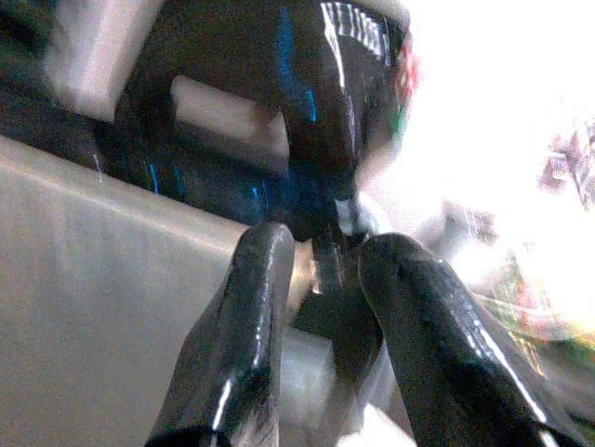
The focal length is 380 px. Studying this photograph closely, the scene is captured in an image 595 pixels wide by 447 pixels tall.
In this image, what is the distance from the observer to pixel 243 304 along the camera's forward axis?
0.065 metres

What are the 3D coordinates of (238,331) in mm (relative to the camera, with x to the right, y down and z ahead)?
(-10, 18, 61)

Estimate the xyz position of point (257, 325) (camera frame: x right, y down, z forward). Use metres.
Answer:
(-0.007, 0.018, 0.062)

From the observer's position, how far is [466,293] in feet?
0.222

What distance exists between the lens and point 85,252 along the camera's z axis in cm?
32.5

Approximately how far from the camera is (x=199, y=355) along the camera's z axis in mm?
61

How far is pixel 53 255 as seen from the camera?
0.326 m

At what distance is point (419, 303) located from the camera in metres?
0.069

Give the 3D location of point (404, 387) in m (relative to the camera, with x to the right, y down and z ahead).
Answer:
(0.022, 0.035, 0.078)

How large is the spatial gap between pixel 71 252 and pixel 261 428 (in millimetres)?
326

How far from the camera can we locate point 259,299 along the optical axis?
2.62 inches

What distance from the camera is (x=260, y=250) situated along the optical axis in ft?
0.268

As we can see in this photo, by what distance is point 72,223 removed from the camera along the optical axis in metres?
0.330
